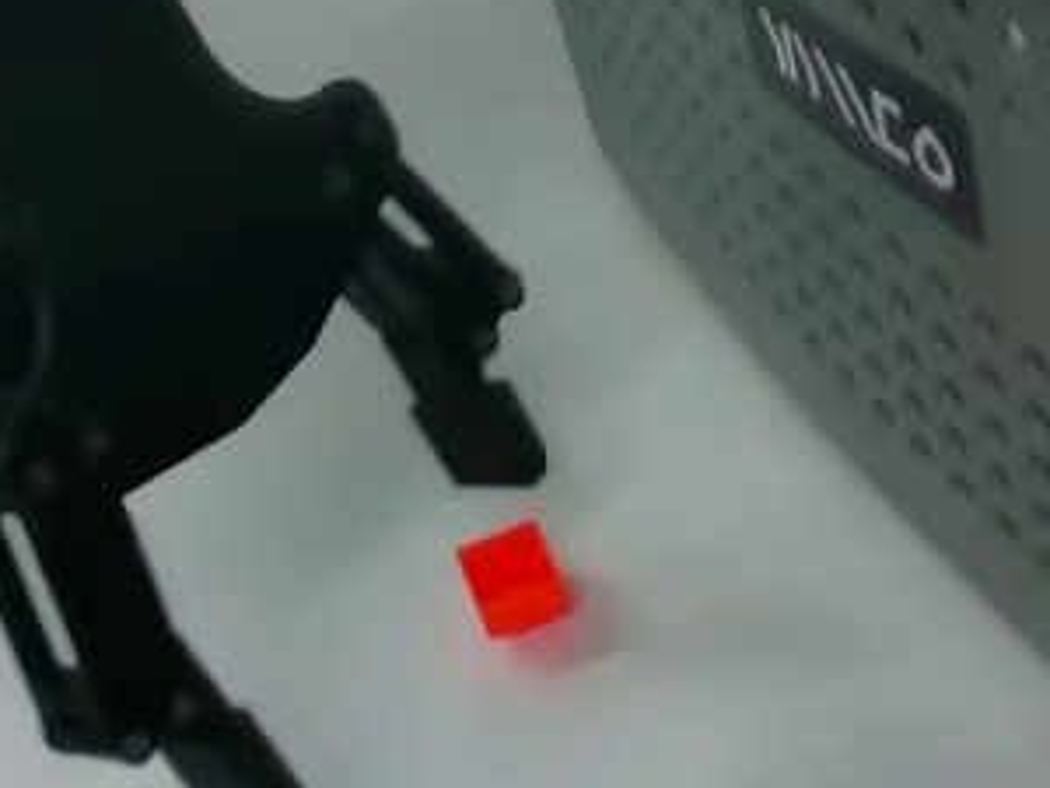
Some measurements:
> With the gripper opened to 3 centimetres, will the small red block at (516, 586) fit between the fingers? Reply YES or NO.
YES
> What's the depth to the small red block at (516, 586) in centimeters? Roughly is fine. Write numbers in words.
thirty-seven centimetres
